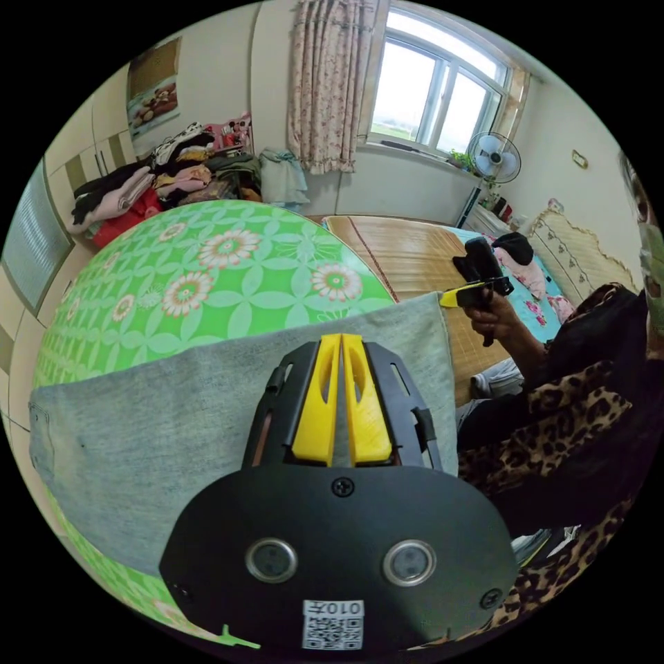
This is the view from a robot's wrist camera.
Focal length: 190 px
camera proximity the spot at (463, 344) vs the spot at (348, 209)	the spot at (463, 344)
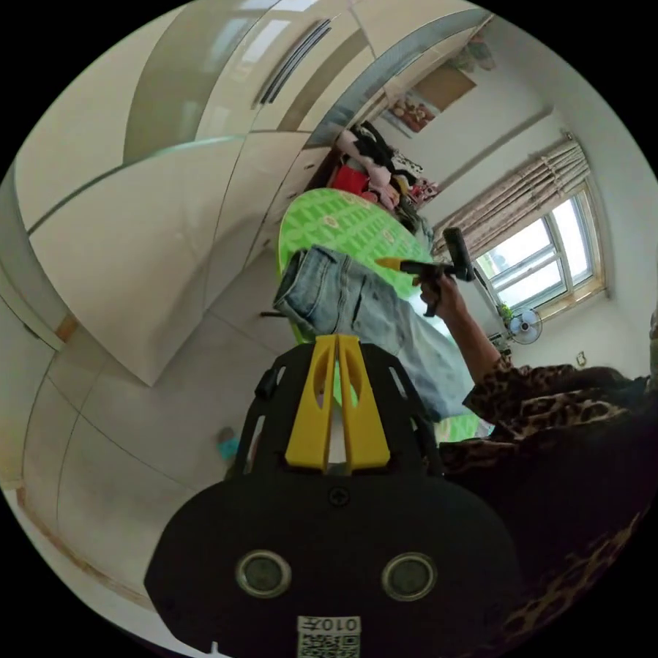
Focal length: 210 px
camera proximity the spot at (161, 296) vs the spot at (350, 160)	the spot at (161, 296)
